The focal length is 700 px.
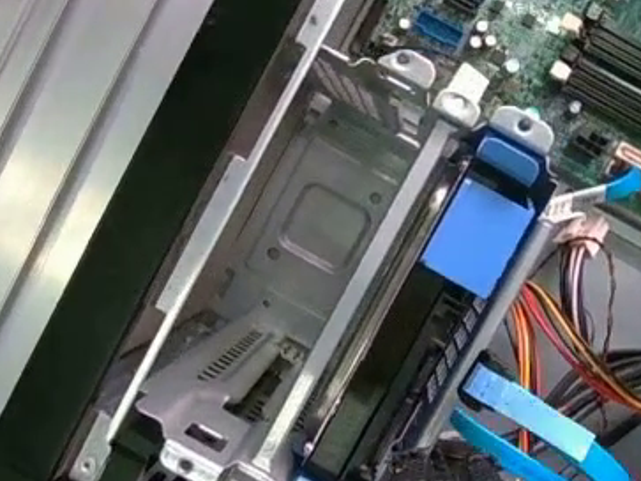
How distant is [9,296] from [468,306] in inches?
10.59

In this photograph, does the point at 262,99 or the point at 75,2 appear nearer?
the point at 262,99

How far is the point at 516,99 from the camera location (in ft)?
1.036

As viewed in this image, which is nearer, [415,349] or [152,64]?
[415,349]

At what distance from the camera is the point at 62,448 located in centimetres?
18.5

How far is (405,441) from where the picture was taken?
0.198 m

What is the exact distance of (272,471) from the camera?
0.647ft

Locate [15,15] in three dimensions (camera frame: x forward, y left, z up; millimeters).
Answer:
(363, 153, 113)

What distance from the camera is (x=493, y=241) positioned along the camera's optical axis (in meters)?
0.183

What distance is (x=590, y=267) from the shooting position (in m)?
0.324

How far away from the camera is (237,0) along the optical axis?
0.172 meters

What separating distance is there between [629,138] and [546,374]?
0.377 feet

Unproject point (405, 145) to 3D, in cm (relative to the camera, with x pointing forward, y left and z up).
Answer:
(33.6, -4.1, 4.6)

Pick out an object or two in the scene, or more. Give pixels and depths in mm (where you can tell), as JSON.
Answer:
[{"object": "blue flat cable", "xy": [550, 434]}, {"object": "disk", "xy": [389, 379], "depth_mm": 194}]

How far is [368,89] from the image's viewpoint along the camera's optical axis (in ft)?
0.738

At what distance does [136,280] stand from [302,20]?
0.252ft

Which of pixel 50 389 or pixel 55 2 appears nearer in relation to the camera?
pixel 50 389

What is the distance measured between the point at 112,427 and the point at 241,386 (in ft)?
0.228
